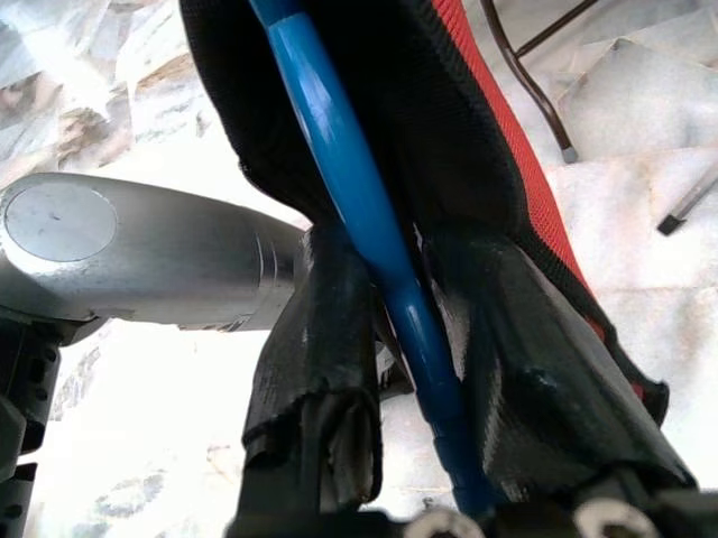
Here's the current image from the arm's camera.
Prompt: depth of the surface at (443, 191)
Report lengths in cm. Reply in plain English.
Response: I'd say 9.5cm.

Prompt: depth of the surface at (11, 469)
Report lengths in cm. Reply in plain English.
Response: I'd say 21.6cm.

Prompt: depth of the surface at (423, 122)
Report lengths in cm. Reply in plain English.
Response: I'd say 8.5cm.

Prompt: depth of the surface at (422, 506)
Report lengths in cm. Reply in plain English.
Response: I'd say 71.9cm.

